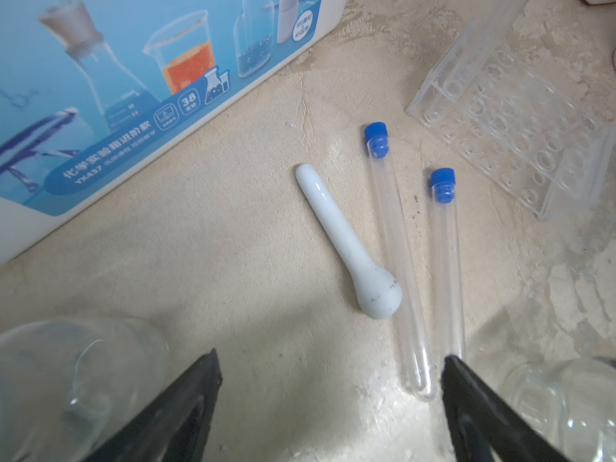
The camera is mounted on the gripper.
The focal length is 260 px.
If the shorter tube at [447, 272] is struck on the side facing toward the white pestle, which way does it get knocked from the camera's view, right or left?
Answer:
right
Is the shorter tube at [447, 272] the wrong answer to 'which is more to the right in this image, the shorter tube at [447, 272] or the white pestle?'
Answer:
no
